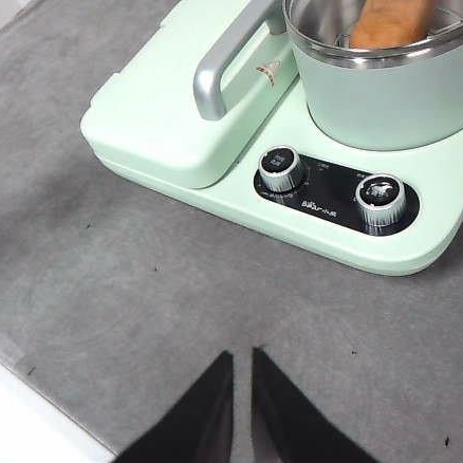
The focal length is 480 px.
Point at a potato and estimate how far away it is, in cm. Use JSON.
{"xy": [391, 23], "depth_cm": 32.2}
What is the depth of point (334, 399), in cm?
34.0
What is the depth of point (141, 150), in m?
0.415
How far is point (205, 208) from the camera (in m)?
0.425
